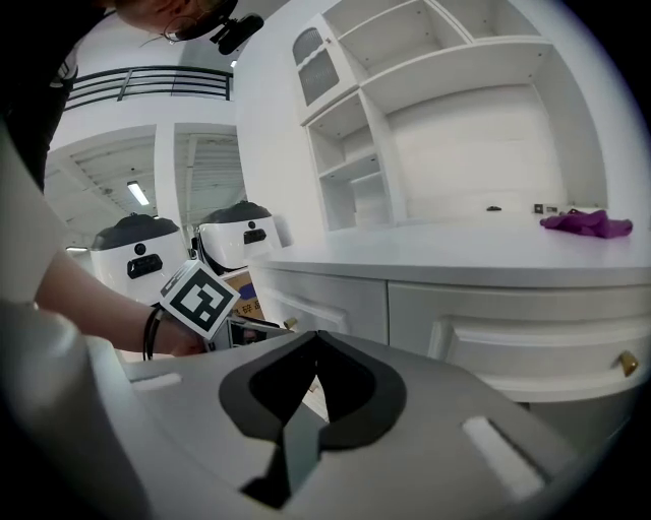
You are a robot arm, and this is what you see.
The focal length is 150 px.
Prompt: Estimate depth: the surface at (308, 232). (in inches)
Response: Estimated at 41.0 in.

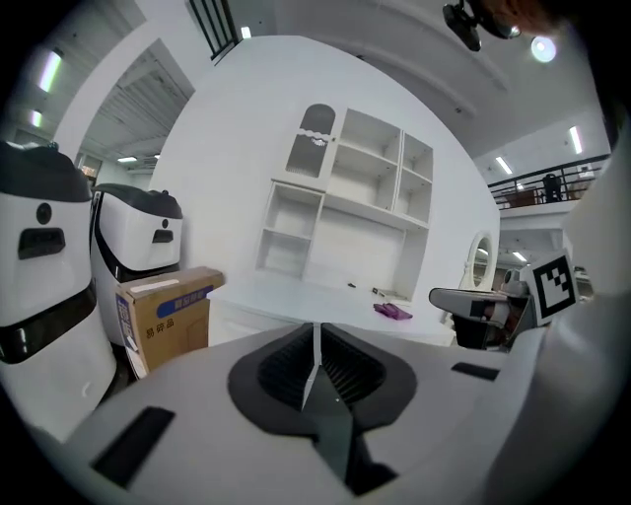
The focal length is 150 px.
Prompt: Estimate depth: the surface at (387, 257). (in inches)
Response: Estimated at 40.9 in.

